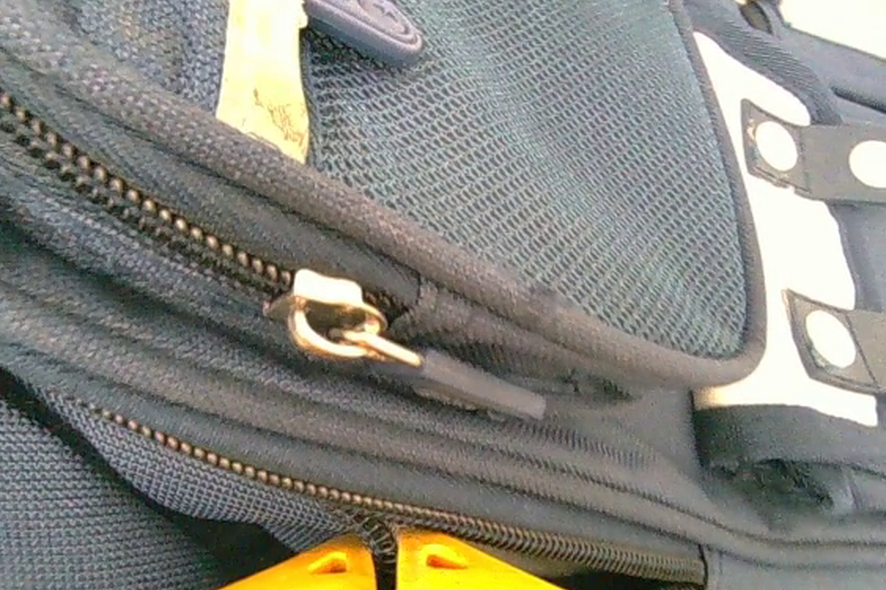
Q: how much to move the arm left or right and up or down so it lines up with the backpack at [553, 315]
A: right by 1.9 centimetres; up by 4.2 centimetres
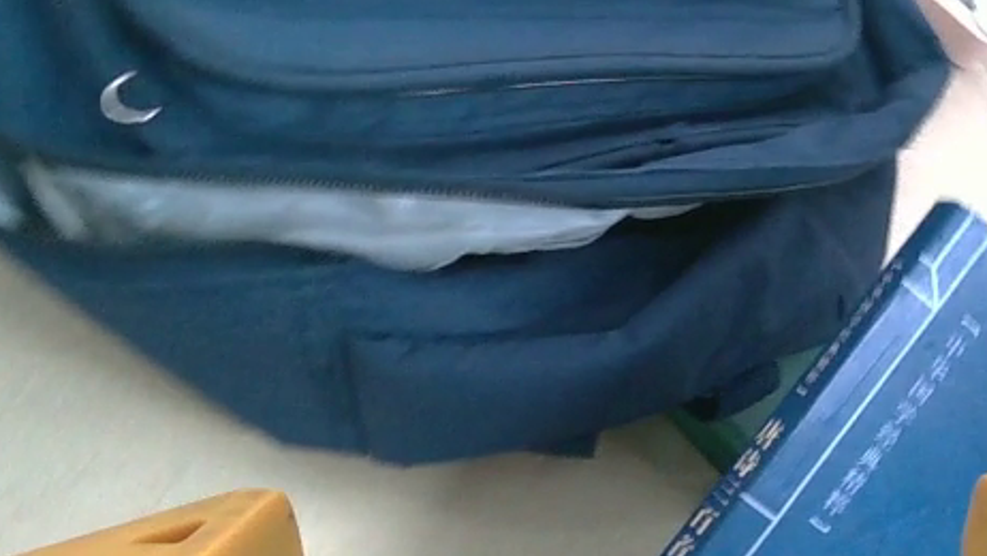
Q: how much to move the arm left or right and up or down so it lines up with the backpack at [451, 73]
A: left by 4.7 centimetres; up by 1.1 centimetres
